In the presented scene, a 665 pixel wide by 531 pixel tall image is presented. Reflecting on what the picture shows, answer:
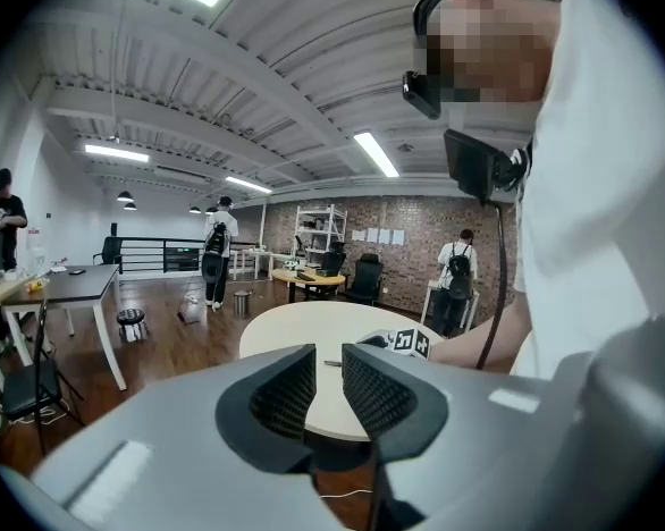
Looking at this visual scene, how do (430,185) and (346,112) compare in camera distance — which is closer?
(346,112)

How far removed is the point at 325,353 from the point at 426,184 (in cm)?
259.5

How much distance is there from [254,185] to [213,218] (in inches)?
57.99

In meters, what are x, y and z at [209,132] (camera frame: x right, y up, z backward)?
(-1.570, 1.703, -1.574)

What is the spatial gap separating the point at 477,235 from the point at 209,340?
3346 mm

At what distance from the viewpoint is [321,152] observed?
1.867 m

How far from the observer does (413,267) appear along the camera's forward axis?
2.477m

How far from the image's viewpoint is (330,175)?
3160 mm

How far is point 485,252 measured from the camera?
6.194ft

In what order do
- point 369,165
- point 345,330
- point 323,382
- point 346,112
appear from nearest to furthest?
1. point 323,382
2. point 345,330
3. point 346,112
4. point 369,165

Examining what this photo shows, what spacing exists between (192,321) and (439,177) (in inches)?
132.44

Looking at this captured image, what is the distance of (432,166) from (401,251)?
54.59 inches

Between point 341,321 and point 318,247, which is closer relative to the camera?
point 341,321

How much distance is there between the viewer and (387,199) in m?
2.639

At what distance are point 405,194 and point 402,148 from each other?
115.1 centimetres

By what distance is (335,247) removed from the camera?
2.310 meters

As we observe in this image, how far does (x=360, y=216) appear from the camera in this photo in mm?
2937

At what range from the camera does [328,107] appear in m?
1.362

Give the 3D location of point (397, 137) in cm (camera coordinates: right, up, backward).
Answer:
(62.4, 122.8, -136.4)

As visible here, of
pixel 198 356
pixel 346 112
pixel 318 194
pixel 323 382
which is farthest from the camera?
pixel 318 194

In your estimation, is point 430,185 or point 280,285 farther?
point 280,285

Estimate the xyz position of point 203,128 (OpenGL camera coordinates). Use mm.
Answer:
(-1615, 1717, -1500)

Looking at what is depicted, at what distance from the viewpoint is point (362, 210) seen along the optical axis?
9.545 ft
